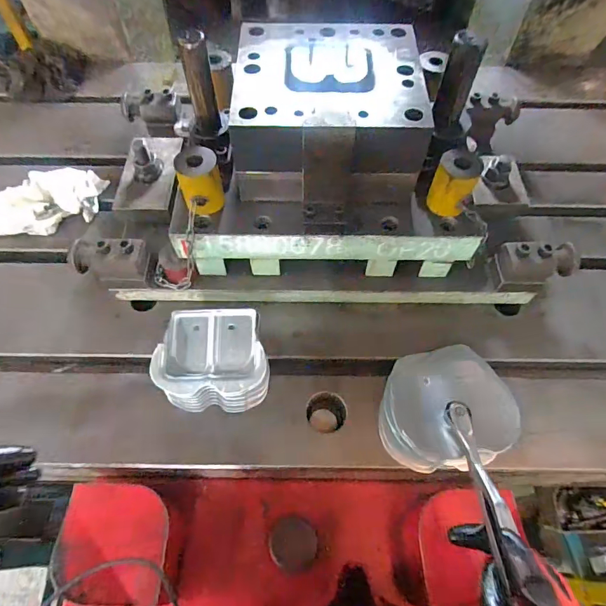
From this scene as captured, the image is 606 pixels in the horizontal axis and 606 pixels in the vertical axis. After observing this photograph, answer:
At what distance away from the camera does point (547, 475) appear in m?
0.54

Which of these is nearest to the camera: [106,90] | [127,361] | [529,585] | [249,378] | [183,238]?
[529,585]

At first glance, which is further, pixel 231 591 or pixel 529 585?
pixel 231 591

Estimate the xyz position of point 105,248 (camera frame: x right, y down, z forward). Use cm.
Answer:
(-25.1, -7.0, 52.7)

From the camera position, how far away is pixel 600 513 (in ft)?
2.35

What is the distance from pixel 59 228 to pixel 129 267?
0.707 ft

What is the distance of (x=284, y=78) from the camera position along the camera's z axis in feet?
1.57

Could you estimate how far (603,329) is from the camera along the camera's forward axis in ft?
1.93

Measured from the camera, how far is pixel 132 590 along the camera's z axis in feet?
1.43

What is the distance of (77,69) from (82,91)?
0.04 m

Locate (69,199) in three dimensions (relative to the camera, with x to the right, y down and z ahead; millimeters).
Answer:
(-368, -163, 656)

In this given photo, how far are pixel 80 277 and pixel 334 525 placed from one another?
50.9cm

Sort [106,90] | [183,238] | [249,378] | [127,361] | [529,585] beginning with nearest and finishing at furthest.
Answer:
[529,585], [249,378], [183,238], [127,361], [106,90]

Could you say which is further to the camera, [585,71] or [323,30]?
[585,71]

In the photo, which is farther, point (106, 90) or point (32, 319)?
point (106, 90)

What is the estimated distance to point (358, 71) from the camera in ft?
1.58

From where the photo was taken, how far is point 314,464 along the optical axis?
0.54 meters

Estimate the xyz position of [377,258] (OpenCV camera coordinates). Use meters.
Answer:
(0.097, -0.059, 0.549)

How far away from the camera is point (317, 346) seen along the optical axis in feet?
1.87

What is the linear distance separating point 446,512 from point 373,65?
1.761 feet

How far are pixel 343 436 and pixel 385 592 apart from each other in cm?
19.2

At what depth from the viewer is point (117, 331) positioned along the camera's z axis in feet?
1.95

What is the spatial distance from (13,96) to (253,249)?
0.63m
